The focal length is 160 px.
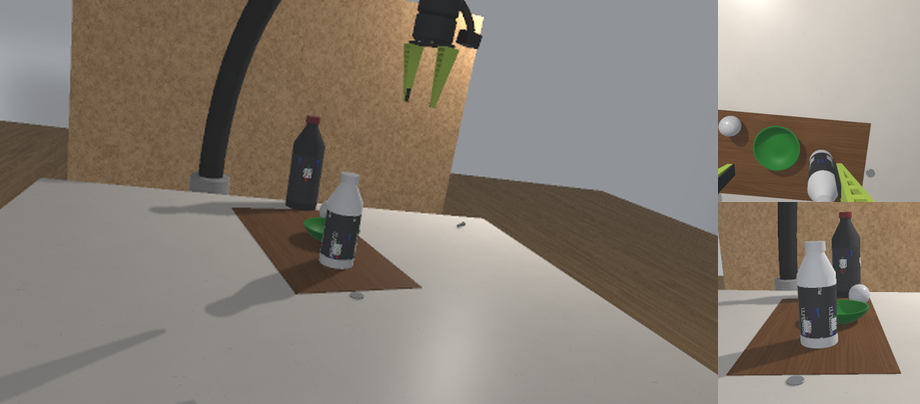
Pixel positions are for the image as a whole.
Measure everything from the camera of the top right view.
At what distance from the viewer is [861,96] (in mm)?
382

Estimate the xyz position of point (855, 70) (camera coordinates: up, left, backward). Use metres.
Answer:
(0.069, -0.081, -0.373)

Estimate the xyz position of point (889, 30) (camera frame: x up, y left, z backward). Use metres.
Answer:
(0.153, -0.153, -0.364)

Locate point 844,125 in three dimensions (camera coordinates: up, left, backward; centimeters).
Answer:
(-5.7, -6.0, -38.8)

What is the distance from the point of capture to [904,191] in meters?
0.415

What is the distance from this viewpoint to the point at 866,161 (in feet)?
1.321

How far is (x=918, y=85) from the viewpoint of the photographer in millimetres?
381

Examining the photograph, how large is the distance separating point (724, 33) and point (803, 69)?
18.9 centimetres

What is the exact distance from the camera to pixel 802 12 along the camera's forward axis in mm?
355

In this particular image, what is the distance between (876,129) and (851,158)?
9.4 cm

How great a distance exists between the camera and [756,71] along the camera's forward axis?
0.369 meters

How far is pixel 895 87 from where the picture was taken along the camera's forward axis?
380 millimetres

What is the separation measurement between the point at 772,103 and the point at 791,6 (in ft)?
0.712

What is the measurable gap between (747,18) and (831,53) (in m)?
0.196

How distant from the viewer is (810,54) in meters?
0.367

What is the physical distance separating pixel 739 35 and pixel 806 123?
9.74 inches

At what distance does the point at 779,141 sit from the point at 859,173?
20.8 centimetres

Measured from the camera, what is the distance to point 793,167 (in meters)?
0.400
